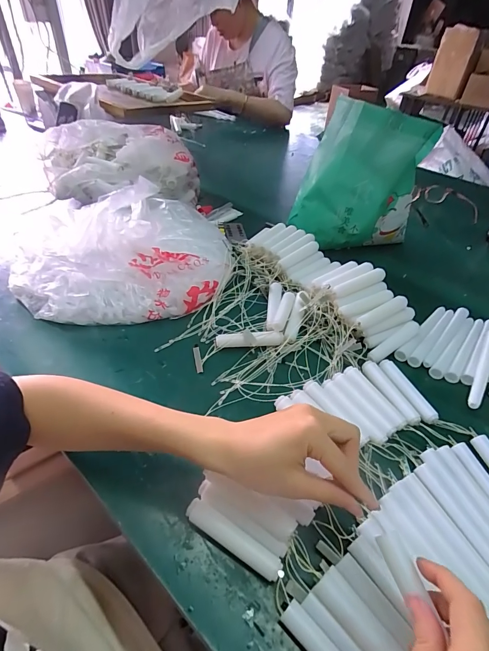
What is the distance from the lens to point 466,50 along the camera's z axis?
1757mm

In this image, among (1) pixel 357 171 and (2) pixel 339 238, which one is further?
(2) pixel 339 238

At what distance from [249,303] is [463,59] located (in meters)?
2.15

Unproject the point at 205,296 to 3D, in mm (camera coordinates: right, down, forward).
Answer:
(-60, -45, 531)

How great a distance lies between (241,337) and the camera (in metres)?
0.46

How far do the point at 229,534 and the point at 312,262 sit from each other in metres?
0.43

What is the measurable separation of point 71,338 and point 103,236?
0.16 m

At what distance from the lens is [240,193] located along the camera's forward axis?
4.248ft

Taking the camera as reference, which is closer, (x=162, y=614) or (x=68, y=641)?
(x=68, y=641)

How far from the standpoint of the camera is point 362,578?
0.895 feet

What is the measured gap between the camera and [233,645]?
0.817 feet

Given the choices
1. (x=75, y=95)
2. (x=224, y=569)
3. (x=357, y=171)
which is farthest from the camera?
(x=75, y=95)

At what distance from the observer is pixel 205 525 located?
297 mm

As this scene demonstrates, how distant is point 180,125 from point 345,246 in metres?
0.94

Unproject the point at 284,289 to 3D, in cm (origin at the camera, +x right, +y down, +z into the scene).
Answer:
(6.4, -5.7, 54.9)

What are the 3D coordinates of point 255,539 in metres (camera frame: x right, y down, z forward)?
(0.009, 0.176, 0.285)

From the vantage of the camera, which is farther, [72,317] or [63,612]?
[72,317]

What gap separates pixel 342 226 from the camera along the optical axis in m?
0.62

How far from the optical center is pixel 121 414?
295 millimetres

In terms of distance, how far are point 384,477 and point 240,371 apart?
0.647 feet

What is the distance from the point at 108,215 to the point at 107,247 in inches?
1.92

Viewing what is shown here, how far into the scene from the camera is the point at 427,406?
39.8 centimetres

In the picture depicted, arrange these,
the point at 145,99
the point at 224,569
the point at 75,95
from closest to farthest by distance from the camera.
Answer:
the point at 224,569, the point at 75,95, the point at 145,99
